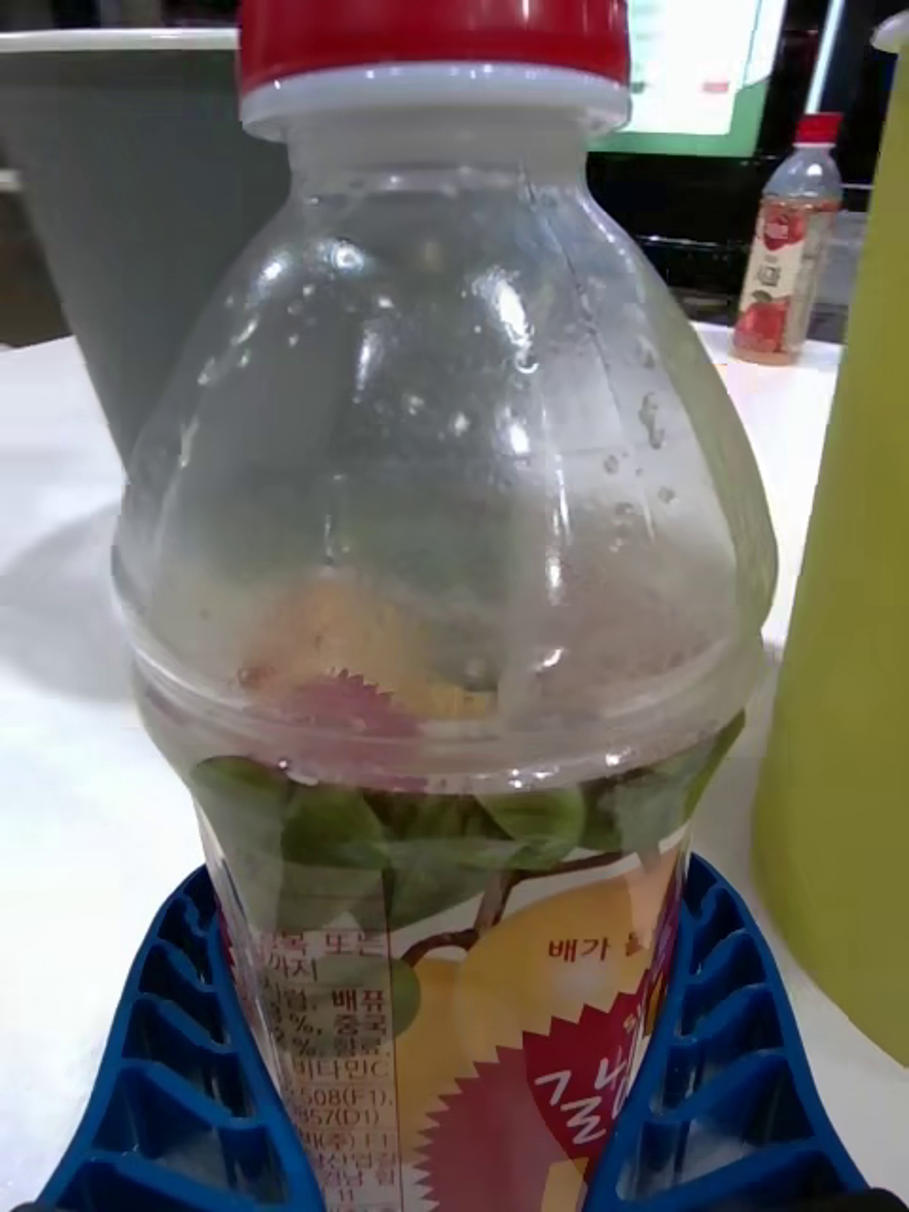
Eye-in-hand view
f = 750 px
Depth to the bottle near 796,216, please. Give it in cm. 68.4
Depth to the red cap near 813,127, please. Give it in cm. 65.9
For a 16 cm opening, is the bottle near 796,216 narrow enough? yep
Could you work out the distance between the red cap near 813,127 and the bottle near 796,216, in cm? 7.1
